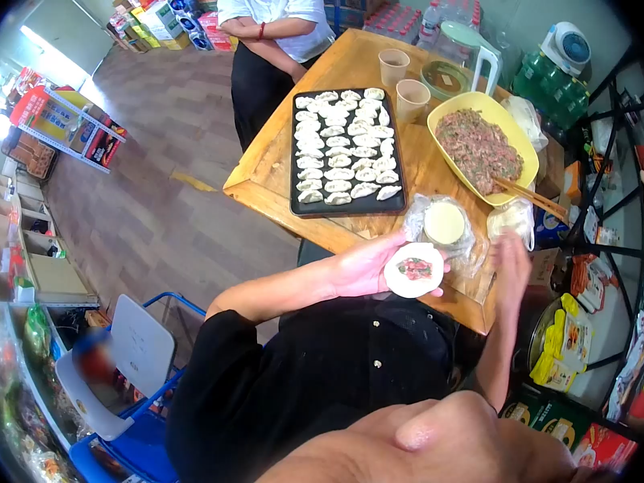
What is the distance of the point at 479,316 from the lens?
422mm

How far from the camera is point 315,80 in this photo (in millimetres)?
553

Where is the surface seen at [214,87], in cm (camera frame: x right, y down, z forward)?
(-78.5, -115.2, 144.7)

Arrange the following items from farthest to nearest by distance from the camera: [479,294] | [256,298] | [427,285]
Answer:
1. [479,294]
2. [256,298]
3. [427,285]

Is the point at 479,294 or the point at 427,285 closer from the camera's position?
the point at 427,285

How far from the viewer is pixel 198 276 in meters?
1.171

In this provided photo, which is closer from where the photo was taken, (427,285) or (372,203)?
(427,285)

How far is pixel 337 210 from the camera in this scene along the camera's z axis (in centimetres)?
48.8

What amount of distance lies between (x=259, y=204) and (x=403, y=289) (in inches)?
13.70

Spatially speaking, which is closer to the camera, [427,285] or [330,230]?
[427,285]

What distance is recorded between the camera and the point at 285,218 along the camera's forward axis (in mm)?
503

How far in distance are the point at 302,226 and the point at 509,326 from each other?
422 mm

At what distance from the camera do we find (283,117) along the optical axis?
1.753 ft

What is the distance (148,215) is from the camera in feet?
4.165

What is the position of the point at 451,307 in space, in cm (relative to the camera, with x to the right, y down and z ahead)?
(25.9, 13.0, 43.3)

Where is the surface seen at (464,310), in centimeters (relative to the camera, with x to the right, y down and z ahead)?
(29.1, 13.9, 42.9)

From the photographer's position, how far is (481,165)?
38.6cm

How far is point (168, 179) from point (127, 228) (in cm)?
44.9

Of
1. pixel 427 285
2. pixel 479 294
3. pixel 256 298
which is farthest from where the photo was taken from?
pixel 479 294

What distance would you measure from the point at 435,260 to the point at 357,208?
0.218 meters

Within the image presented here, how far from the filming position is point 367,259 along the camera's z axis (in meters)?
0.292

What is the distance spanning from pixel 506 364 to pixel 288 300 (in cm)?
38.5

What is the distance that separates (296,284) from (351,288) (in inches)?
3.09
